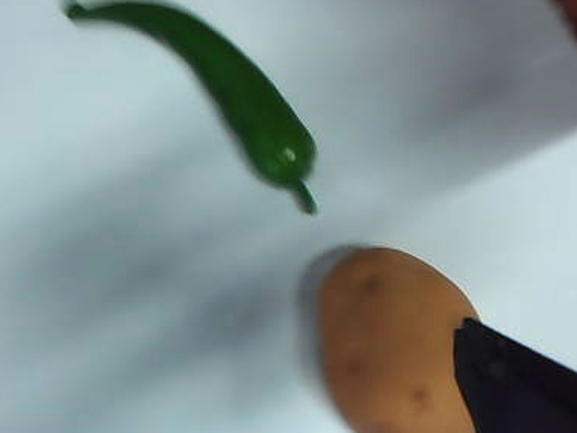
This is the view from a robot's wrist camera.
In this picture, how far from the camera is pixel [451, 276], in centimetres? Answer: 34.3 centimetres.
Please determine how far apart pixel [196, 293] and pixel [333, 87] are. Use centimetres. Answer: 12.8 centimetres.
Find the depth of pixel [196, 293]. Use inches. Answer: 13.5 inches.
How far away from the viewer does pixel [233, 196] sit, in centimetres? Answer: 35.6 centimetres.
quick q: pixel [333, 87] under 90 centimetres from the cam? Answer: Yes.
